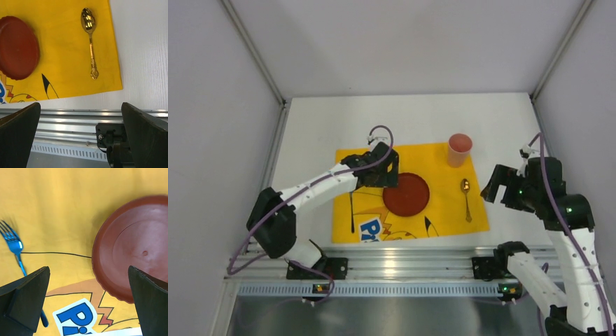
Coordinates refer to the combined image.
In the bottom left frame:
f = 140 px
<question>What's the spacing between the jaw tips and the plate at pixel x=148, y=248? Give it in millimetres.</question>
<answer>128 millimetres</answer>
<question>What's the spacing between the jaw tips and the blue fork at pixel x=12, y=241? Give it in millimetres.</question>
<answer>149 millimetres</answer>
